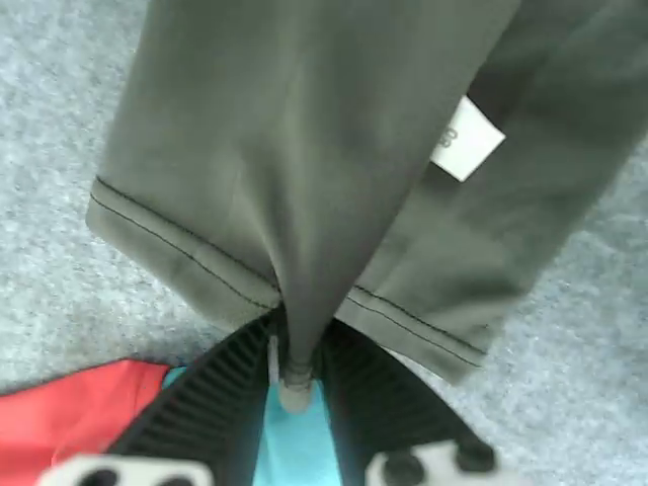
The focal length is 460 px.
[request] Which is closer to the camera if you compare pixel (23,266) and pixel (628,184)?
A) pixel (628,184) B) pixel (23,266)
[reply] A) pixel (628,184)
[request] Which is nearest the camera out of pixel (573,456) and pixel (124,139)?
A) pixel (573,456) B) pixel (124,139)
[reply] B) pixel (124,139)
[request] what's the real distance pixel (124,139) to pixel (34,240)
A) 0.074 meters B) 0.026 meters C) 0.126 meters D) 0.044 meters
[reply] A) 0.074 meters
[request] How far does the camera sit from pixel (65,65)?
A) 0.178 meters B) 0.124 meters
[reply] A) 0.178 meters
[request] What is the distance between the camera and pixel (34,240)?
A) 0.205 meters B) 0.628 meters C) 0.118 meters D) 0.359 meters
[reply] A) 0.205 meters
